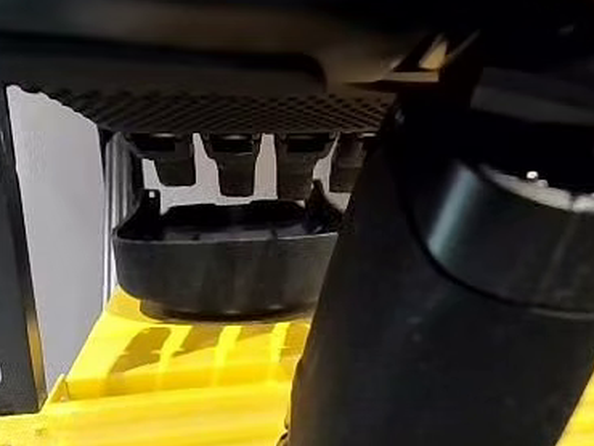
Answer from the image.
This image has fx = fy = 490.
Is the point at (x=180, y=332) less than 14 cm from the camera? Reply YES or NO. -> NO.
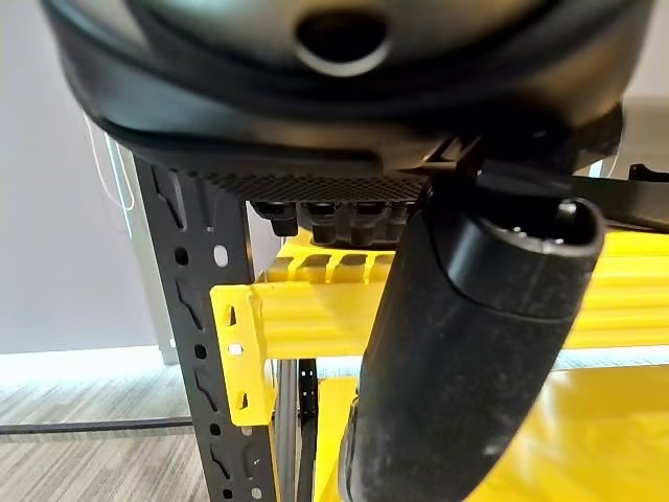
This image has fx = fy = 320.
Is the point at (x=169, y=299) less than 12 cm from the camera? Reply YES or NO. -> NO.
